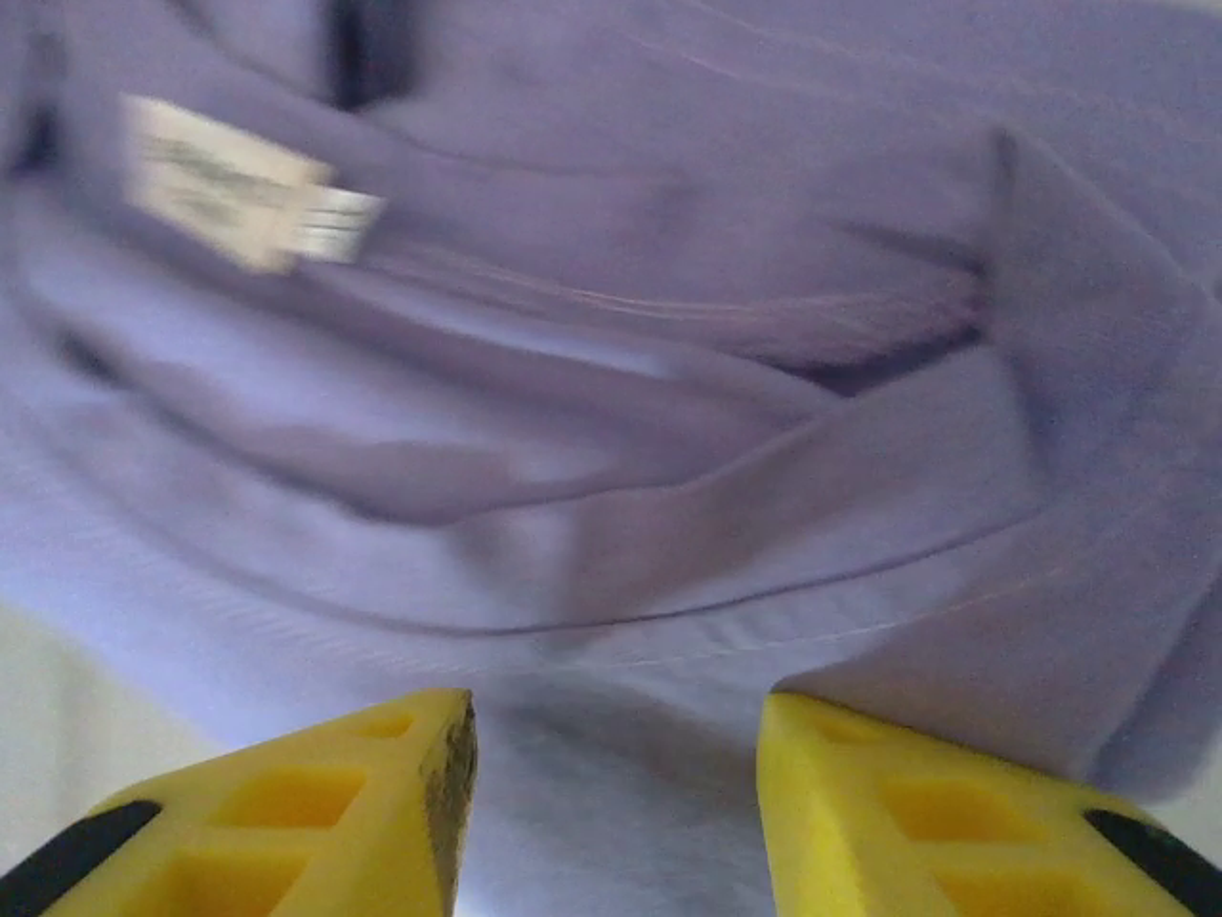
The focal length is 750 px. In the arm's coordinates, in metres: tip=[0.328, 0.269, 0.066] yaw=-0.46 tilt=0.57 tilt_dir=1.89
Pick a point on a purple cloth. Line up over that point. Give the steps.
Purple cloth: at (766, 344)
Spot straight below the gripper: (632, 713)
Gap right in the picture ≈ 0.015 m
Gap up in the picture ≈ 0.048 m
Picture right, in the arm's axes = (cos(yaw), sin(yaw)) = (cos(-0.46), sin(-0.46)) = (0.896, -0.444)
Picture up, in the arm's axes = (-sin(yaw), cos(yaw)) = (0.444, 0.896)
Move = gap right * picture right + gap up * picture up = 0.015 * (0.896, -0.444) + 0.048 * (0.444, 0.896) = (0.035, 0.036) m
Target = tip + move = (0.328, 0.269) + (0.035, 0.036) = (0.363, 0.305) m
Distance to move = sqrt(0.035^2 + 0.036^2) = 0.050 m
Lined up before moving (within 0.02 m)? 0.050 >= 0.02, so no
